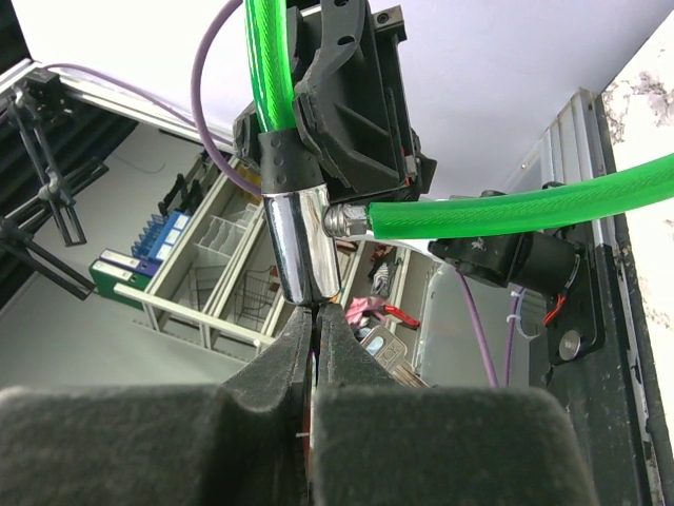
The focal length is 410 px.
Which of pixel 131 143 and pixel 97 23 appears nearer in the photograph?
pixel 97 23

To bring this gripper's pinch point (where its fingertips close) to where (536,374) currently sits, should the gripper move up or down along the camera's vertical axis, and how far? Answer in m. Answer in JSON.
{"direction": "down", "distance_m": 0.109}

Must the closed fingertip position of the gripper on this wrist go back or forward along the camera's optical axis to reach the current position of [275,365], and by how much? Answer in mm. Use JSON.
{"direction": "back", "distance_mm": 61}

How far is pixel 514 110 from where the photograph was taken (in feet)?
2.041

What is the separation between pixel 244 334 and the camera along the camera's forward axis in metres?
2.136

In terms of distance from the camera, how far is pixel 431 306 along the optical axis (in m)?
0.941

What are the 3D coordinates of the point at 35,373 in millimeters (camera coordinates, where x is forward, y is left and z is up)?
(2327, 1741, -671)

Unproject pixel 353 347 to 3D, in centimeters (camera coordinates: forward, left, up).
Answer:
(9.8, -0.3, -2.2)

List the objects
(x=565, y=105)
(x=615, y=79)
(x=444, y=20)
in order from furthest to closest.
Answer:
(x=565, y=105) > (x=444, y=20) > (x=615, y=79)

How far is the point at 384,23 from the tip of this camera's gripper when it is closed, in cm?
15.5

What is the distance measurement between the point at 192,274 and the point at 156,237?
1.049 ft

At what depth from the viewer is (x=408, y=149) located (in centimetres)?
20.6

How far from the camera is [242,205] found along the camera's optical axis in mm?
2704

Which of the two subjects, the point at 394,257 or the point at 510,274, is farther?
the point at 394,257

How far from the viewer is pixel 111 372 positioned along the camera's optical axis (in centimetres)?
234.3

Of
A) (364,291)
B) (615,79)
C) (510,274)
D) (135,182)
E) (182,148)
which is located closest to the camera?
(510,274)

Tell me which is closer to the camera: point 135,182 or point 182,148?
point 135,182

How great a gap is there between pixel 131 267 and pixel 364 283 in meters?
1.369

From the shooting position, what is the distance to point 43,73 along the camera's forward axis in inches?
29.83

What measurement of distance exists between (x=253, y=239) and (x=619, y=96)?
2.166 metres

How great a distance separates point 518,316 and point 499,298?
8.2 centimetres

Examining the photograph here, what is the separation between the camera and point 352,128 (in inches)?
7.05

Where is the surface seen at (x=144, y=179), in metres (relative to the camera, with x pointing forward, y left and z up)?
(2.966, 1.413, 0.551)

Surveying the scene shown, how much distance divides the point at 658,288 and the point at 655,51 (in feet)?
0.917

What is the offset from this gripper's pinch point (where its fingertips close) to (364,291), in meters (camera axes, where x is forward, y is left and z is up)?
(2.456, -0.161, -0.203)

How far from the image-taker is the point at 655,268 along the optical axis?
33.6cm

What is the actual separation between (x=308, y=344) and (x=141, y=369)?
260.3cm
